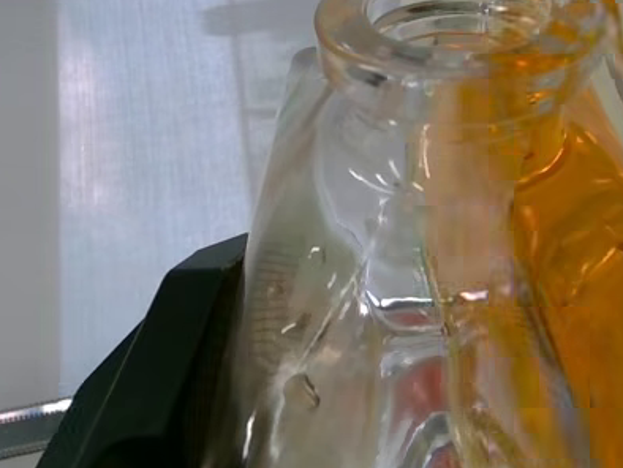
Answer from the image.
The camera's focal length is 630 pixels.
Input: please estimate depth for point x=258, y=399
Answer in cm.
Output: Maybe 7.0 cm.
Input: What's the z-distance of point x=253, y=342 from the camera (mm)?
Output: Maybe 74 mm.
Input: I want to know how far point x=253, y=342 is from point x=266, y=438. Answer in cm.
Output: Close to 1.1 cm.
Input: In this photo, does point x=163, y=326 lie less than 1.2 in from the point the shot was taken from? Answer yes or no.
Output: no
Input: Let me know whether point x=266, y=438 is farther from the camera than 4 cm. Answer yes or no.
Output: yes
